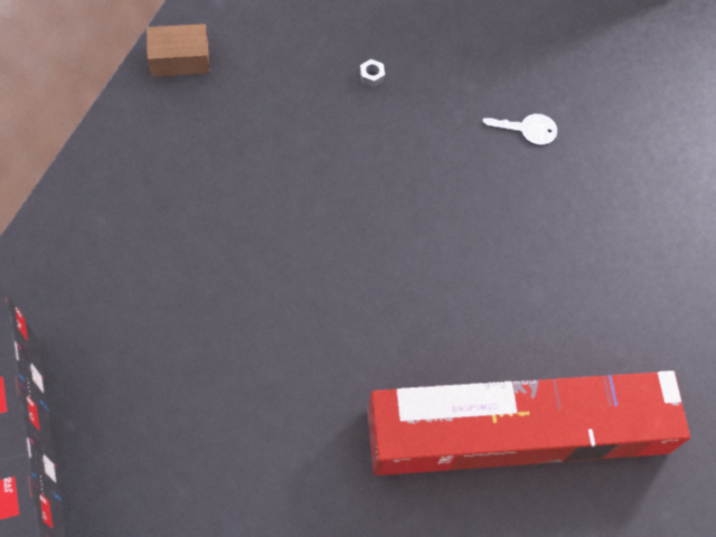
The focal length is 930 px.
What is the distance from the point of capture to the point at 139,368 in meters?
0.57

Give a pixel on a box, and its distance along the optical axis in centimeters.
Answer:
[525, 422], 53.2 centimeters

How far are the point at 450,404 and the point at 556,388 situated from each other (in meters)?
0.06

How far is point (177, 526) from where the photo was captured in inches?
20.88

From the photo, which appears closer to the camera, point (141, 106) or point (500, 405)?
point (500, 405)

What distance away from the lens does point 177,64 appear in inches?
25.85

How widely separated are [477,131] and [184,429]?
291mm

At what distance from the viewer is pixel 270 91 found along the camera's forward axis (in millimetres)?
666

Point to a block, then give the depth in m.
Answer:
(178,49), 0.652 m

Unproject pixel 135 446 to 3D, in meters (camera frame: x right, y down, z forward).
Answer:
(-0.131, 0.106, 0.549)

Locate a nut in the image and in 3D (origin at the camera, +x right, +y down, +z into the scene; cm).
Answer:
(371, 67), at (1.0, -14.6, 67.5)

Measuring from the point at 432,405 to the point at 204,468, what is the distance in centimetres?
13.9

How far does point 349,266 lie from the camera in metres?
0.61

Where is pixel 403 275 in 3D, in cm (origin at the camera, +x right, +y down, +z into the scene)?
(3.0, 0.5, 60.8)

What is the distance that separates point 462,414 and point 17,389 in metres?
0.24

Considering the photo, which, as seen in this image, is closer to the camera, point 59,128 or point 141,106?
point 141,106

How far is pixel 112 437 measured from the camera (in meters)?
0.55

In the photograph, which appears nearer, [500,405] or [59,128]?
[500,405]

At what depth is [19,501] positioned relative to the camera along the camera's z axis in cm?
46.6

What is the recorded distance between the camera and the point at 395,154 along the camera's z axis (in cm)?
64.9

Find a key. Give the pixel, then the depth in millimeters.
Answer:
(529, 129), 661 millimeters
